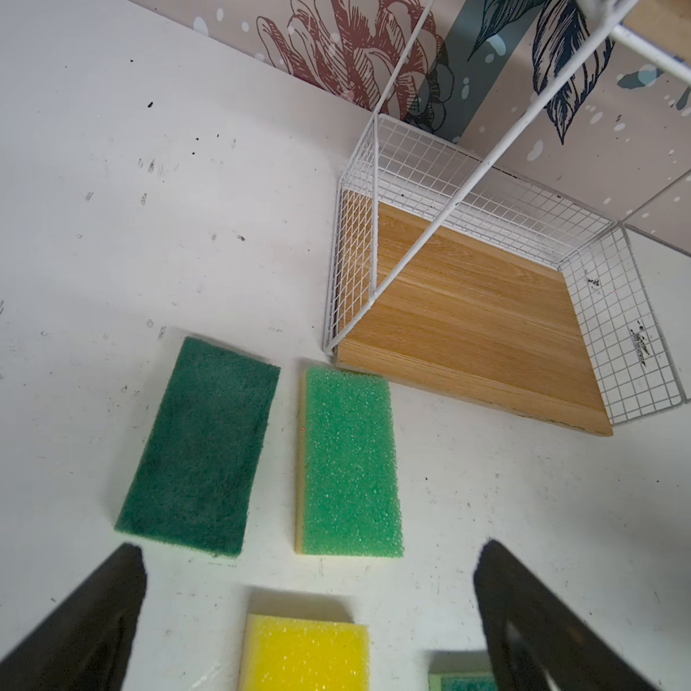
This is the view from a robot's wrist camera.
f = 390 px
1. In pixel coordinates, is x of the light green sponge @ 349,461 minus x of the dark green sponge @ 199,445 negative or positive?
positive
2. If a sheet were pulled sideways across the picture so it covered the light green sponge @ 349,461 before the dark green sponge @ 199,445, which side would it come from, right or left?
right
